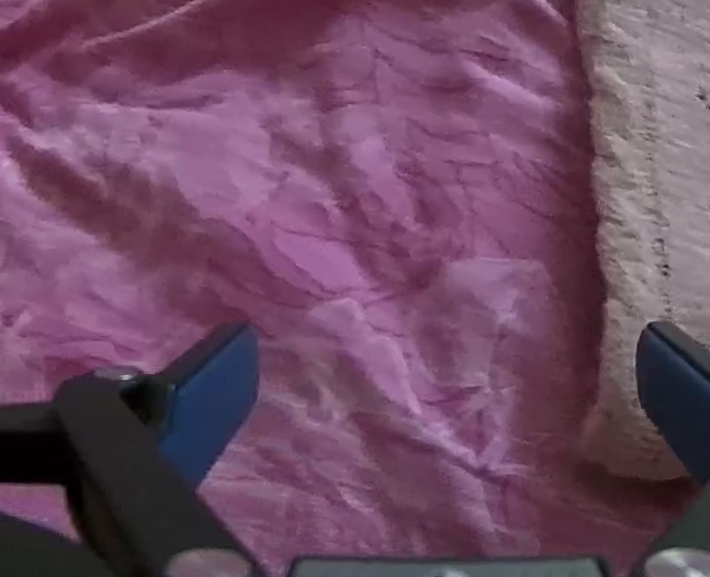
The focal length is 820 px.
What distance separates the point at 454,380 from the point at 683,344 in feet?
0.314

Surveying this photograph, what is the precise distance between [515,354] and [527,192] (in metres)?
0.056

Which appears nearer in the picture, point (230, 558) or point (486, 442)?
point (230, 558)

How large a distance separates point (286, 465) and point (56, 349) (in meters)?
0.076

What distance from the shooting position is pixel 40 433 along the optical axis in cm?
9.5

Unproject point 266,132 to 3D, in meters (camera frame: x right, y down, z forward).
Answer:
(-0.030, -0.051, 0.267)

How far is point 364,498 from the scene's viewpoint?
0.200 meters

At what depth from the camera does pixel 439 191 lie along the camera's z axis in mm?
247

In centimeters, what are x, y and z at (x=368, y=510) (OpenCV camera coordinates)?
(0.2, 5.5, 19.8)

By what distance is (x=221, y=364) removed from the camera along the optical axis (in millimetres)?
130

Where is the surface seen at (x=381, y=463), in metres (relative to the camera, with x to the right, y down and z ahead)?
(0.006, 0.044, 0.203)

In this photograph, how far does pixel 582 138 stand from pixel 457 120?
41 mm

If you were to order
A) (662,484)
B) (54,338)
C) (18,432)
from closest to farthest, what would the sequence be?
(18,432) < (662,484) < (54,338)

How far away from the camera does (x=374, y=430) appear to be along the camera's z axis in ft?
0.679

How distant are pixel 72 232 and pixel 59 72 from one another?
0.074 m

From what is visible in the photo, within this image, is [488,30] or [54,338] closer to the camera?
[54,338]

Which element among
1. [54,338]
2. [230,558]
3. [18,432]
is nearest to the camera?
[230,558]

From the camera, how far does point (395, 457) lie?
203 millimetres

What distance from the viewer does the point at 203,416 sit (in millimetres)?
121

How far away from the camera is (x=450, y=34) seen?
27.7cm

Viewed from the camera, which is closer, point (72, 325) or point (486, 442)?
point (486, 442)

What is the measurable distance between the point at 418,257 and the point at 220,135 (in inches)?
3.18

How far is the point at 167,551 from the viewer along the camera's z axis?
2.72 inches
